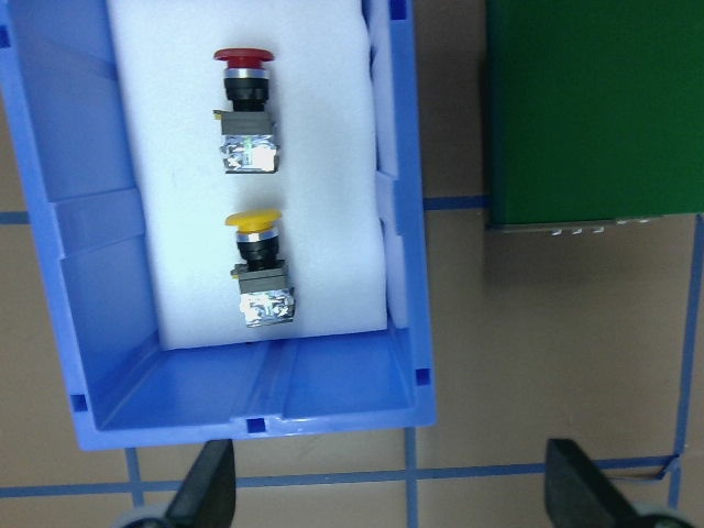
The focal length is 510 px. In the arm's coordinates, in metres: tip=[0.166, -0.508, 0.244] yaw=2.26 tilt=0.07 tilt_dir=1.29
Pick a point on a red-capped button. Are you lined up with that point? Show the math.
Red-capped button: pixel (240, 57)
Going straight down, the gripper lands at: (362, 293)
Gap right in the picture ≈ -0.072 m
Gap up in the picture ≈ 0.159 m
Picture right, in the arm's axes = (cos(yaw), sin(yaw)) = (cos(2.26), sin(2.26)) = (-0.636, 0.772)
Picture up, in the arm's axes = (-sin(yaw), cos(yaw)) = (-0.772, -0.636)
Move = gap right * picture right + gap up * picture up = -0.072 * (-0.636, 0.772) + 0.159 * (-0.772, -0.636) = (-0.077, -0.157) m
New position = tip + move = (0.166, -0.508) + (-0.077, -0.157) = (0.089, -0.665) m
Length of the move = sqrt((-0.077)^2 + (-0.157)^2) = 0.175 m
Lined up (within 0.02 m)? 0.175 >= 0.02, so no
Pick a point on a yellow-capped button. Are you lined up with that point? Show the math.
Yellow-capped button: pixel (257, 220)
Going straight down, the gripper lands at: (362, 293)
Gap right in the picture ≈ -0.069 m
Gap up in the picture ≈ 0.058 m
Picture right, in the arm's axes = (cos(yaw), sin(yaw)) = (cos(2.26), sin(2.26)) = (-0.636, 0.772)
Picture up, in the arm's axes = (-sin(yaw), cos(yaw)) = (-0.772, -0.636)
Move = gap right * picture right + gap up * picture up = -0.069 * (-0.636, 0.772) + 0.058 * (-0.772, -0.636) = (-0.001, -0.090) m
New position = tip + move = (0.166, -0.508) + (-0.001, -0.090) = (0.165, -0.598) m
Length of the move = sqrt((-0.001)^2 + (-0.090)^2) = 0.090 m
Lined up (within 0.02 m)? 0.090 >= 0.02, so no
